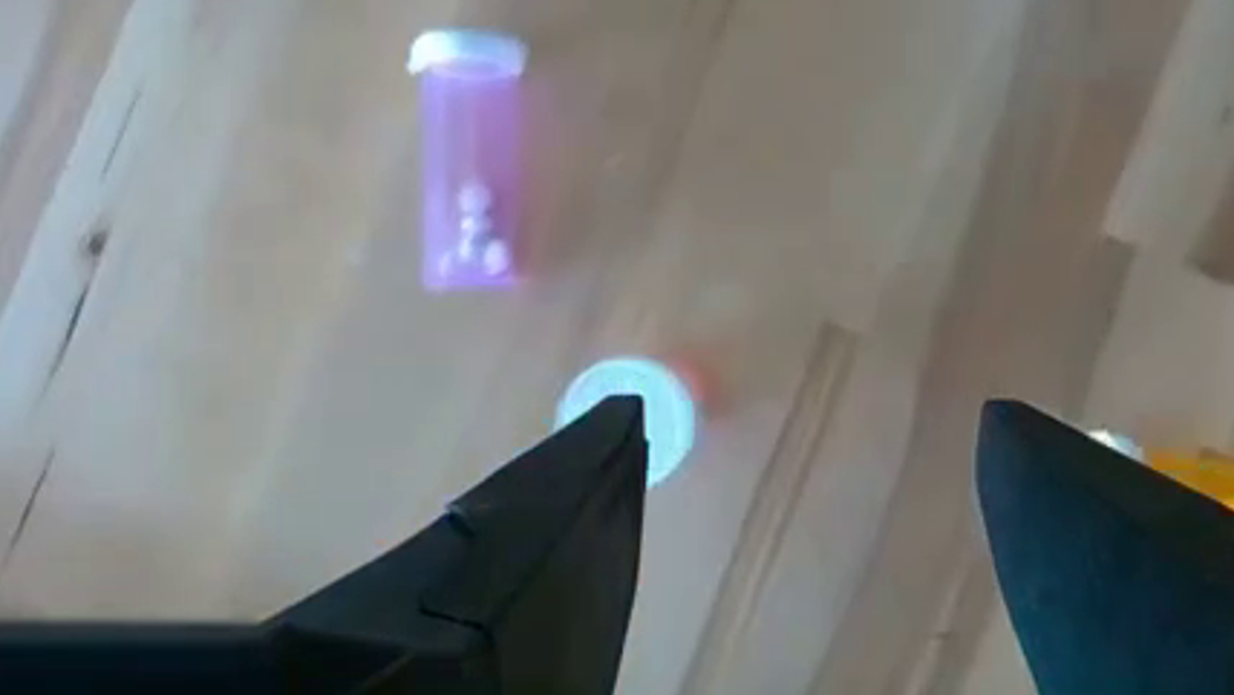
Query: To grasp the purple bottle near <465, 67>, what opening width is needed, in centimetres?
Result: To fit around the purple bottle near <465, 67>, the fingers should spread 3 centimetres.
